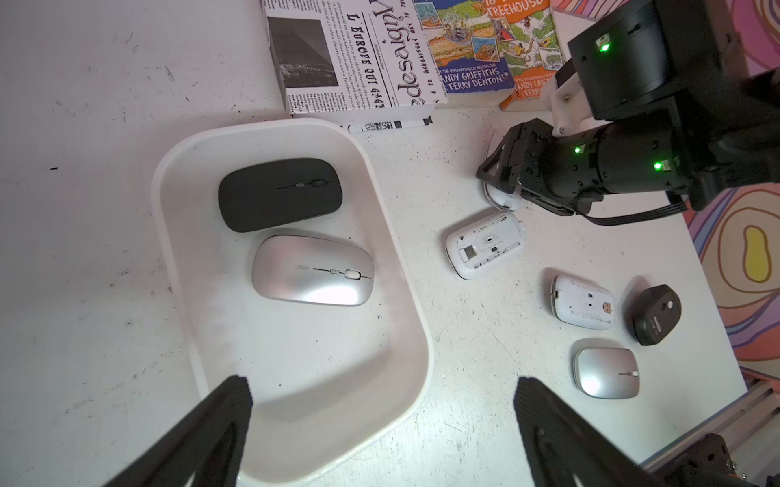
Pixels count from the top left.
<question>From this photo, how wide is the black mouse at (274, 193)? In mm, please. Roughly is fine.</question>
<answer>57 mm</answer>
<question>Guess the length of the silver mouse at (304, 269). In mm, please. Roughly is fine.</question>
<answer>109 mm</answer>
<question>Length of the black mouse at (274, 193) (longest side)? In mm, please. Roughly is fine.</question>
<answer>111 mm</answer>
